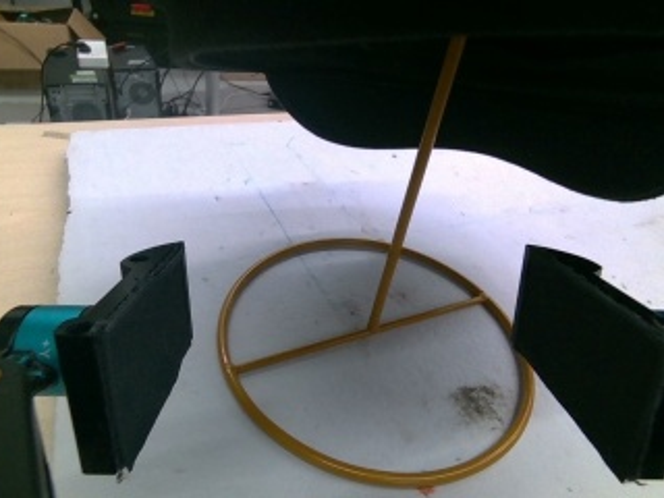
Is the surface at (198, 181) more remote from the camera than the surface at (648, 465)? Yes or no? yes
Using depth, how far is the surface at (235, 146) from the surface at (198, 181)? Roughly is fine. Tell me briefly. Just about 7 cm.
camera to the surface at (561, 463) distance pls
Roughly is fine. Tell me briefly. Roughly 20 cm from the viewpoint.
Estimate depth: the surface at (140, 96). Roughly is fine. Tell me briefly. Around 154 cm.
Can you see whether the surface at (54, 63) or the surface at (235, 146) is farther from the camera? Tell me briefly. The surface at (54, 63), by depth.
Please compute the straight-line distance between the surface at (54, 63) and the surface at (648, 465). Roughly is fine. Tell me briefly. Looks like 170 cm.
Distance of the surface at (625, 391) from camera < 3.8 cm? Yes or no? no
